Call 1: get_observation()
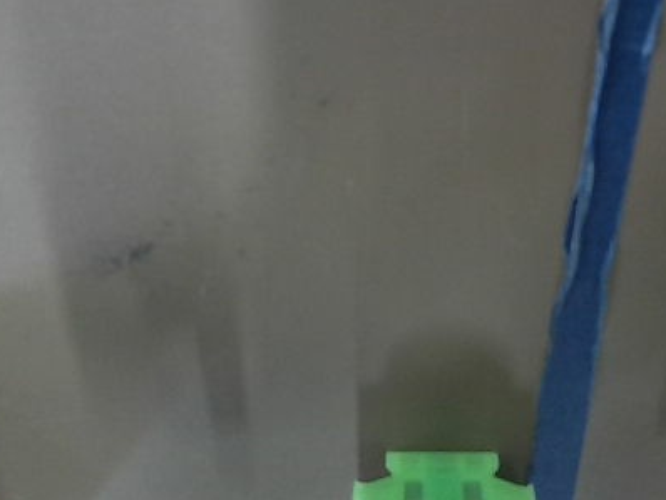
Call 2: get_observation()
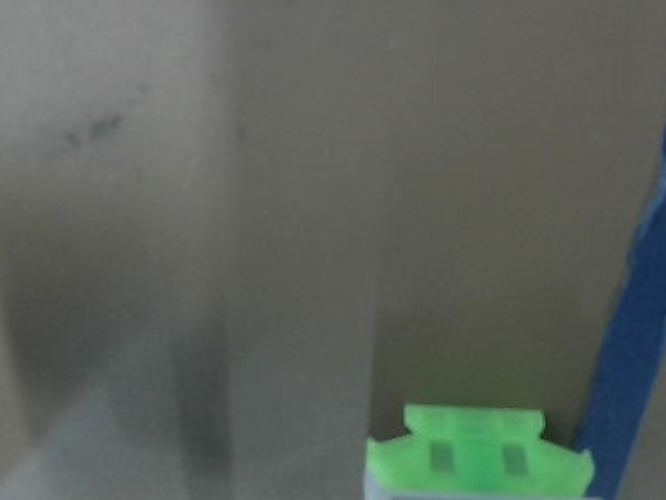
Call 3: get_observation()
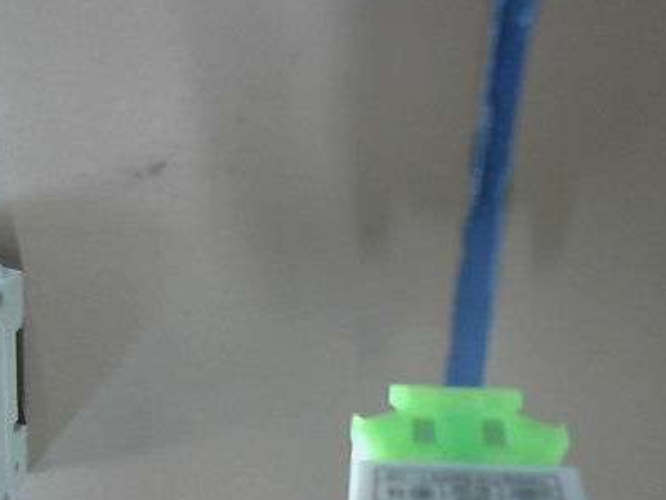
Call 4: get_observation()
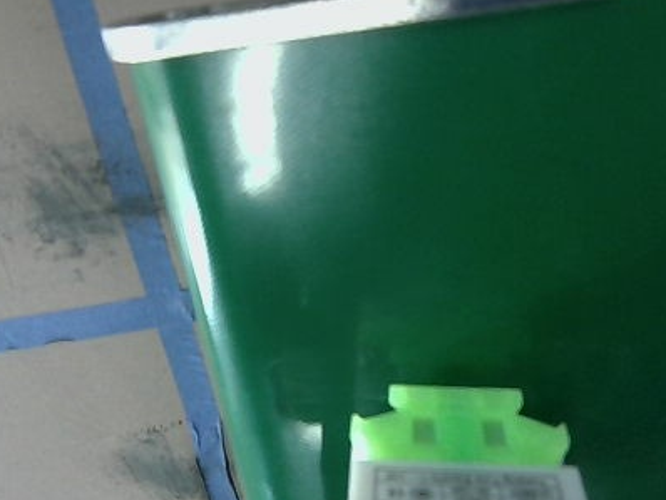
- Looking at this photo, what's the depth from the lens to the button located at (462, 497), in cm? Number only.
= 12.0
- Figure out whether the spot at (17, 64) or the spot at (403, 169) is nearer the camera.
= spot at (403, 169)
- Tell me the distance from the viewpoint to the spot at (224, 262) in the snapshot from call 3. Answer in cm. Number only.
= 21.0
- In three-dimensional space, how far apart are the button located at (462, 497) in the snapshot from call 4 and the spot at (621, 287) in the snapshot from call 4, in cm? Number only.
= 5.0
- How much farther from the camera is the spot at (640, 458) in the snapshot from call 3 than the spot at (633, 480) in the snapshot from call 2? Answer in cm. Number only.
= 8.3
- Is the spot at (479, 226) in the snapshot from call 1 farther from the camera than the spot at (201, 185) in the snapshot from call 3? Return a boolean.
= false
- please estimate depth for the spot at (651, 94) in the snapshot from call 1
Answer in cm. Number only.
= 12.7
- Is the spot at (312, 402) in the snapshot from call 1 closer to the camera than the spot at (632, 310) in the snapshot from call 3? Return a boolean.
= true
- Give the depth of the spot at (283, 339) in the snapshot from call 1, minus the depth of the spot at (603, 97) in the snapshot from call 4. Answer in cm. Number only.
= 2.7
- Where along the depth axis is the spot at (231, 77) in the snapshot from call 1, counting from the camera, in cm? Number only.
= 13.2
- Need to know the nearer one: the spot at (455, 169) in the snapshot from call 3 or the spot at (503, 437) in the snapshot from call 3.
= spot at (503, 437) in the snapshot from call 3
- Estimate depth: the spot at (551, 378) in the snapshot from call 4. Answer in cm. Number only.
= 14.8
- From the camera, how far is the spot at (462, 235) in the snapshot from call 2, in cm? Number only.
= 11.7
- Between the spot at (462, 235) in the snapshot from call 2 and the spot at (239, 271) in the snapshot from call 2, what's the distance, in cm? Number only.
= 3.5
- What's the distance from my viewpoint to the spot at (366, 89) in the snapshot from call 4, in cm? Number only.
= 12.9
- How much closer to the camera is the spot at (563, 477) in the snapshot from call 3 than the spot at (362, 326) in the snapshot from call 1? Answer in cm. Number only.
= 2.4
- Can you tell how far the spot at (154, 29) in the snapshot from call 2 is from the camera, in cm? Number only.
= 10.5
